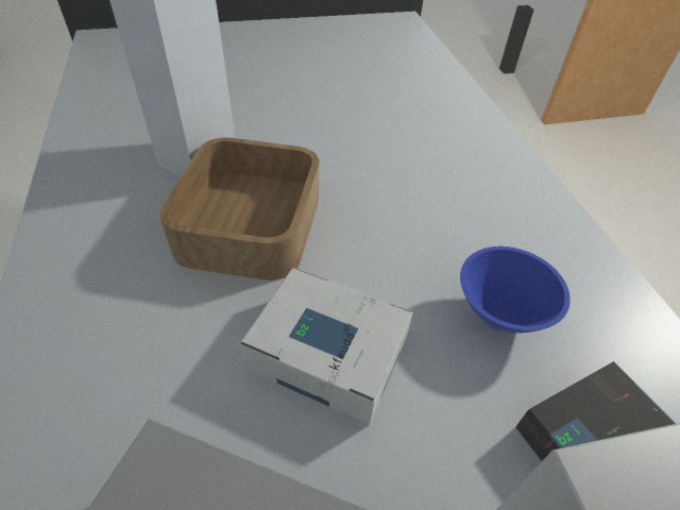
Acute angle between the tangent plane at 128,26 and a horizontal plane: 90 degrees
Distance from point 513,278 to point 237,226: 26 cm
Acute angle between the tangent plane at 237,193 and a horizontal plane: 0 degrees
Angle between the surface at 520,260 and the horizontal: 63 degrees
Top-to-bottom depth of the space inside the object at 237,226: 4 cm
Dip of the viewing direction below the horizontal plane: 47 degrees
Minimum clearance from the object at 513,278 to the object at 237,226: 14 cm
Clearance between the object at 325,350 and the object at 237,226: 2 cm
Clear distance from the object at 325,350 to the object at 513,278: 4 cm
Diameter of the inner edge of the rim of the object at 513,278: 8 cm
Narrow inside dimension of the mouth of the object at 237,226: 11 cm
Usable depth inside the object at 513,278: 4 cm
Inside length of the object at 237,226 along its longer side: 13 cm
